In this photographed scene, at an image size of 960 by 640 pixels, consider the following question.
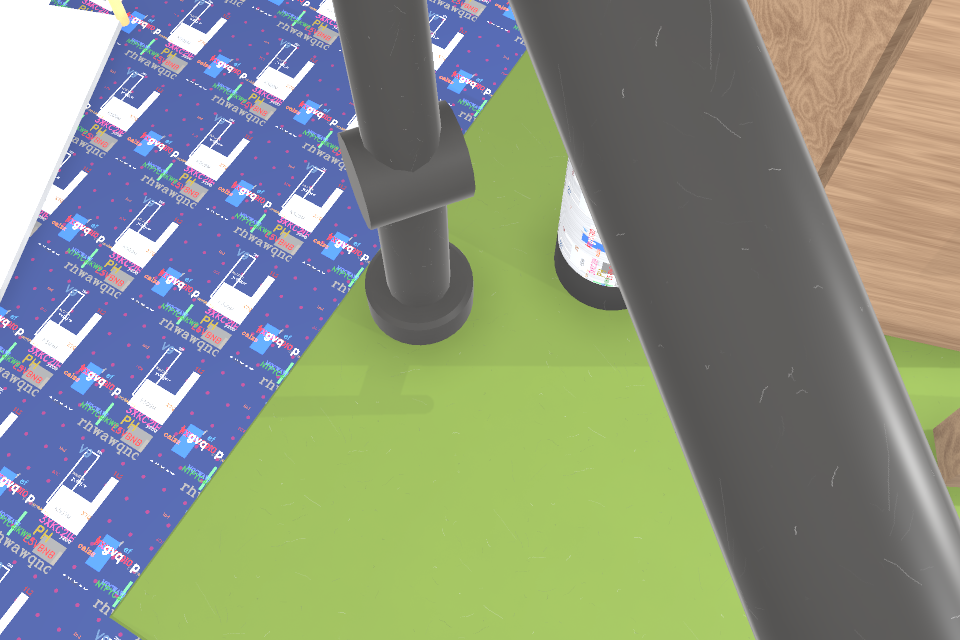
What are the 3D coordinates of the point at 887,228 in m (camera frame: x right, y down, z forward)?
(0.264, -0.059, 0.657)

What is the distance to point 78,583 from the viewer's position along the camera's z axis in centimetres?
130.3

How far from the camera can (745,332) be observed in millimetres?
198

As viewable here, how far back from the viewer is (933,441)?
0.746m

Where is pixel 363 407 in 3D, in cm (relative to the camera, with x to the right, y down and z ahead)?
(-8.7, 6.5, 75.5)

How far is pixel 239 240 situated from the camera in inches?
59.80

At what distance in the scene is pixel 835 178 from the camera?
0.624m

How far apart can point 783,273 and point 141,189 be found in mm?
1489

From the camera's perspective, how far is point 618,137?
0.206m

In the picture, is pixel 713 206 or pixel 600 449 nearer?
pixel 713 206

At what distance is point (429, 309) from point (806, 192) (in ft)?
1.828

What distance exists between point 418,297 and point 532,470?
0.493 ft

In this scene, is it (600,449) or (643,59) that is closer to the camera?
(643,59)

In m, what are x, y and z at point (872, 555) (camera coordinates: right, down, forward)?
(0.074, 0.045, 0.192)

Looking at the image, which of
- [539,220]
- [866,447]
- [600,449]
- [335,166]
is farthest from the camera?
[335,166]

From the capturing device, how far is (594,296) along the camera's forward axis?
30.50 inches

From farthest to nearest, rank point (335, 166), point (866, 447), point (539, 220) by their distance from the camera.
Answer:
point (335, 166) > point (539, 220) > point (866, 447)

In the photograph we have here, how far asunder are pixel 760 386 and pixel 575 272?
0.566m

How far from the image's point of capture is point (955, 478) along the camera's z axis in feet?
2.337

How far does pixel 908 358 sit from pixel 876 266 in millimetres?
114

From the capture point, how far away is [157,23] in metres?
1.695

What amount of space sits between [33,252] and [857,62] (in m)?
1.289

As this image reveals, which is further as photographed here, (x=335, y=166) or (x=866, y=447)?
(x=335, y=166)
